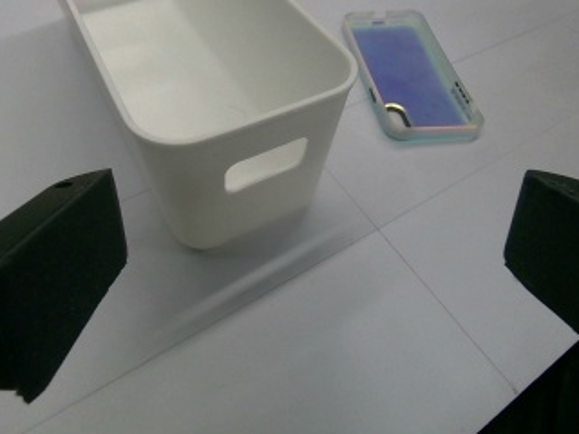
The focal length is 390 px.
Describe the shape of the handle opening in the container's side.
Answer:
Rounded rectangular slot
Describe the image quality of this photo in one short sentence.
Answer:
The photo is slightly soft and grainy, with muted colours.
Depth to the case at (413, 75), please.
Answer:
31.2 cm.
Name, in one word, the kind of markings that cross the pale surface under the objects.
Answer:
Lines
Is point (218, 210) nearer to the point the photo was taken from than the bin at (218, 109)? True or false?
Answer:
True.
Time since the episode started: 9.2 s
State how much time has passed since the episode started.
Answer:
9.2 s
